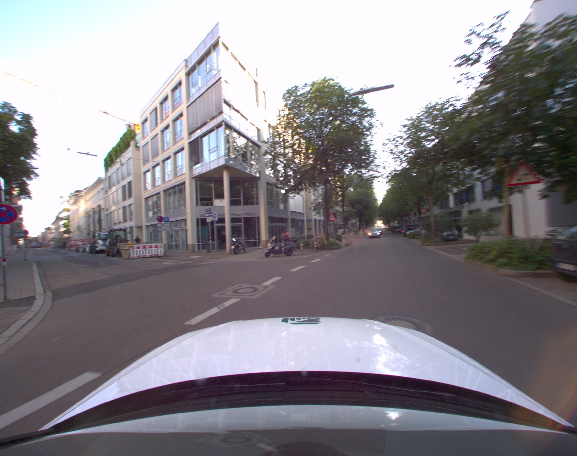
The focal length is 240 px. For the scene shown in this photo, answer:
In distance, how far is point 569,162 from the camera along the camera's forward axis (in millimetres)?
7248

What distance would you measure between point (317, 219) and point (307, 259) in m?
29.1

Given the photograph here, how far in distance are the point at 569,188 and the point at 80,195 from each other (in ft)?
299

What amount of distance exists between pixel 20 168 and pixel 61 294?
52.9ft

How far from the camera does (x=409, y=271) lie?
767 cm

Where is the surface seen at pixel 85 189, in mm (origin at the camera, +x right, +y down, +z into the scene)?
(-52464, -9949, 63544)

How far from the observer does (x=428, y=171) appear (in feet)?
63.0

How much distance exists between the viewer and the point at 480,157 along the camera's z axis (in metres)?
8.41

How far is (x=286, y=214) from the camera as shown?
28.5m

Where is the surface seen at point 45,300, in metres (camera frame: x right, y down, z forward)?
(-6.78, 2.01, 6.92)

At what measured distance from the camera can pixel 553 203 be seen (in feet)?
45.3

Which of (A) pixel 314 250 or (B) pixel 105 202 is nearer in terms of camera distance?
(A) pixel 314 250

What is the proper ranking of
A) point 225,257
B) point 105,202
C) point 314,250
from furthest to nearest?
point 105,202 → point 314,250 → point 225,257

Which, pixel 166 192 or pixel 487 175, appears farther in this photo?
pixel 166 192

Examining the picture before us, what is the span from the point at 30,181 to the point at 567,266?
30131 millimetres

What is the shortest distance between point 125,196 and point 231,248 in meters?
26.2

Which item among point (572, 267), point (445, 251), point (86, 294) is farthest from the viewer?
point (445, 251)

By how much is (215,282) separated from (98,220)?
54.3 meters

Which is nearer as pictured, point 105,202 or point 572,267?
point 572,267

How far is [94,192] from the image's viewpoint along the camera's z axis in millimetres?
53864

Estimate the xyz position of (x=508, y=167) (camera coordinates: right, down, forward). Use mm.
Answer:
(7443, -2032, 7713)

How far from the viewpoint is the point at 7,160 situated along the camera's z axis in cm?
1692

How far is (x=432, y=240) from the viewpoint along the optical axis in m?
18.4
